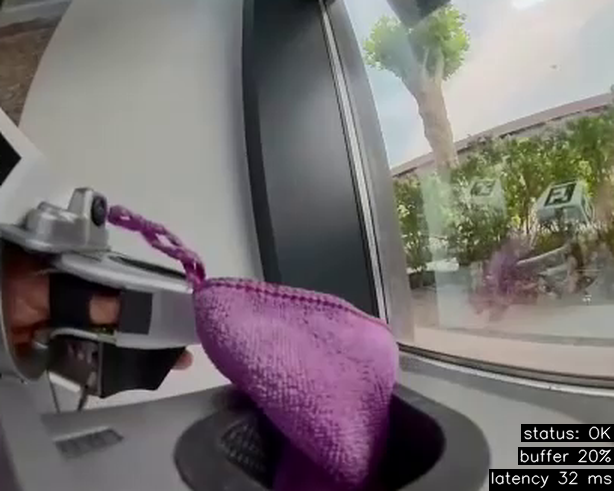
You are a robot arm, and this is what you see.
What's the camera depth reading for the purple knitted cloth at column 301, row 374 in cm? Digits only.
6.8
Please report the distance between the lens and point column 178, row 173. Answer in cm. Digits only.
21.5
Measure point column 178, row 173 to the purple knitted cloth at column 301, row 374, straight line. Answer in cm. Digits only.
22.6
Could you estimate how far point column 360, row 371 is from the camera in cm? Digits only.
7.3
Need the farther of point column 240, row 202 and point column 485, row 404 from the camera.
point column 240, row 202
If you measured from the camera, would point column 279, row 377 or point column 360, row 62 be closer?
point column 279, row 377
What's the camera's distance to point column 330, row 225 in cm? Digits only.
23.7
